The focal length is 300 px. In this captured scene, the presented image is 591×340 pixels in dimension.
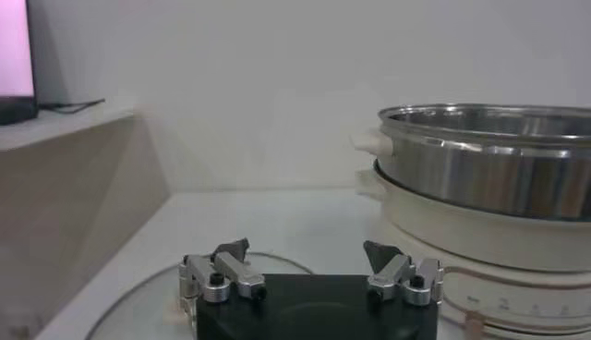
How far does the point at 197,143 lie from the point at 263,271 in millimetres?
372

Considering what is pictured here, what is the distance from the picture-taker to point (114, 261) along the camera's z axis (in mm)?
493

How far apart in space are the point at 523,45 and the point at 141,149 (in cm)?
85.6

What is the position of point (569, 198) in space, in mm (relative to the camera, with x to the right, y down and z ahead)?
(231, 23, 255)

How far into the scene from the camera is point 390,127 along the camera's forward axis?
355 mm

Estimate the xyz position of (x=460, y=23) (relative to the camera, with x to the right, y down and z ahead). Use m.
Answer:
(0.331, -0.299, 0.609)

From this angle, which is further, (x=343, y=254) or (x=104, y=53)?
(x=104, y=53)

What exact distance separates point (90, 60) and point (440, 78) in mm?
745

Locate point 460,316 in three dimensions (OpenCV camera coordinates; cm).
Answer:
(17.9, 15.8, 32.9)

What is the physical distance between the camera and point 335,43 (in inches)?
24.67

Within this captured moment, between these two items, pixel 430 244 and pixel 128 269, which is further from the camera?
pixel 128 269

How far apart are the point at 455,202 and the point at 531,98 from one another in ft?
1.760

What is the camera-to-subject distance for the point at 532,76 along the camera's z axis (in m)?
0.639

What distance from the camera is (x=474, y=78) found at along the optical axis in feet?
2.111

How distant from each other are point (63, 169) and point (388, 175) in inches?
29.48

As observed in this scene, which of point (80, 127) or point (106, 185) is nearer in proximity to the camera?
point (80, 127)

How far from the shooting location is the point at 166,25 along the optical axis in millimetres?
618

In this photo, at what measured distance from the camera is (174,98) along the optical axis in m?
0.664

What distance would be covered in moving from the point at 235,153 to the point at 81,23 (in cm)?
40.9

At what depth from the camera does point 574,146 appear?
0.245 meters

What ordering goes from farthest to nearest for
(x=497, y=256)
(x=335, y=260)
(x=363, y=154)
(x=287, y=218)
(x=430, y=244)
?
(x=363, y=154) → (x=287, y=218) → (x=335, y=260) → (x=430, y=244) → (x=497, y=256)

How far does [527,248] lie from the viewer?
277mm

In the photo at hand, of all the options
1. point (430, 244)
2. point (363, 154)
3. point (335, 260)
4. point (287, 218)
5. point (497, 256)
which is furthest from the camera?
point (363, 154)
